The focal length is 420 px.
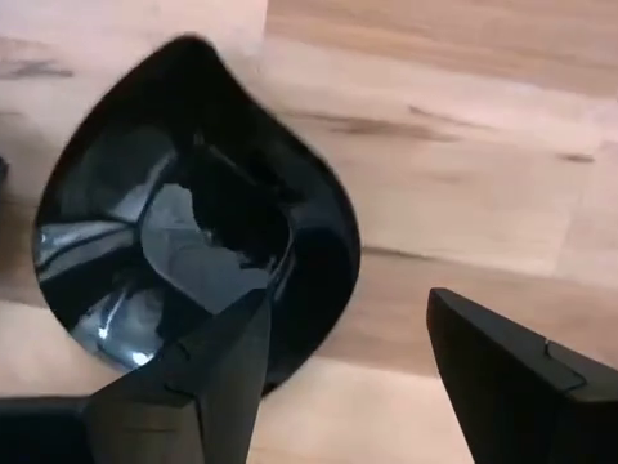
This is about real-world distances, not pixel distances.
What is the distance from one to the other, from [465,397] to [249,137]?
3.12 inches

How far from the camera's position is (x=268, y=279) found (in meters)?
0.12

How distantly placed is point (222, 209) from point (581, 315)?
0.12m

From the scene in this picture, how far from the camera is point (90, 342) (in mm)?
122

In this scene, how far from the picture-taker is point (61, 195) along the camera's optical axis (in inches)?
4.34

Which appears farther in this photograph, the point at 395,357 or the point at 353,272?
the point at 395,357

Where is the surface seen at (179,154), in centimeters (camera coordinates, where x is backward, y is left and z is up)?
(-11.1, 3.4, 2.1)

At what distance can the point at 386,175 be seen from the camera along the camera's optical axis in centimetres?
12.3

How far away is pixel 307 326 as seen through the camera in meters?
0.12

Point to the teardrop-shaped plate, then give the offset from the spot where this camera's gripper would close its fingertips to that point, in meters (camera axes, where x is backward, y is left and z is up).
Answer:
(198, 213), offset (-0.008, 0.043, 0.024)

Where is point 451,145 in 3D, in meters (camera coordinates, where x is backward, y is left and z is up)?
(-0.118, -0.041, 0.025)

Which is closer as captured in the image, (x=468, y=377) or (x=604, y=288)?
(x=468, y=377)

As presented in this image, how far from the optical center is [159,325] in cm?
12.3

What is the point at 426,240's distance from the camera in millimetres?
127

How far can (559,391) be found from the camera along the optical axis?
0.06m

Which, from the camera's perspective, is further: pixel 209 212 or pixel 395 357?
pixel 395 357

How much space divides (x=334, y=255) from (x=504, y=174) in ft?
0.18

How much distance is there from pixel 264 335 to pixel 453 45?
0.09 meters
